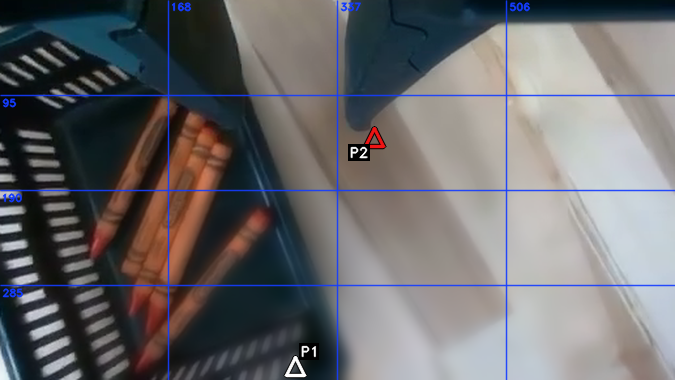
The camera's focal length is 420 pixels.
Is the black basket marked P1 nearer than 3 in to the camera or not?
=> no
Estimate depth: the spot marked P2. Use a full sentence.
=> The spot marked P2 appears at a camera distance of 7.7 in.
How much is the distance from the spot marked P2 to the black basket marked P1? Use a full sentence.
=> The distance of the spot marked P2 from the black basket marked P1 is about 4.0 in.
